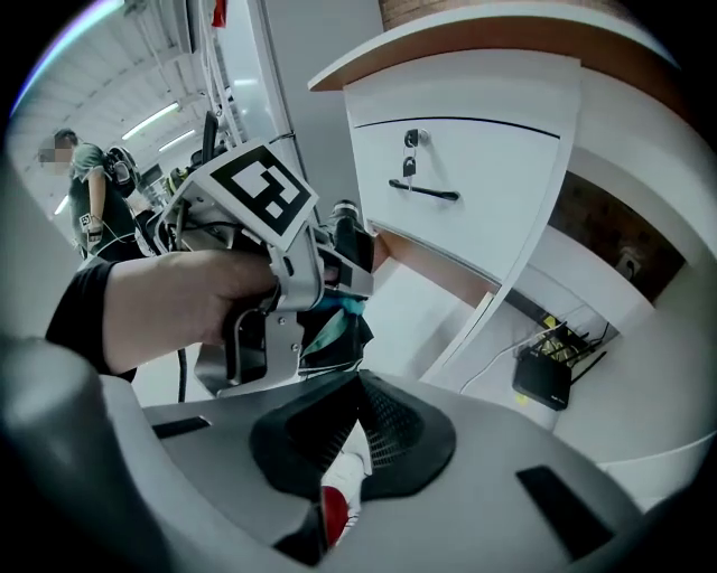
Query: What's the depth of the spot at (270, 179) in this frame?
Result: About 10.3 cm from the camera.
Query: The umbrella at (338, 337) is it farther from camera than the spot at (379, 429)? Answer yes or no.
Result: yes
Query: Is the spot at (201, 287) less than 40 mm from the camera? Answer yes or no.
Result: no
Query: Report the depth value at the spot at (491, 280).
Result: Roughly 20.5 cm.
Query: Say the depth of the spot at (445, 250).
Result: That's 23.8 cm.
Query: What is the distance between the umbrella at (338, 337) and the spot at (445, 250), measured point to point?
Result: Estimated: 20.0 cm.
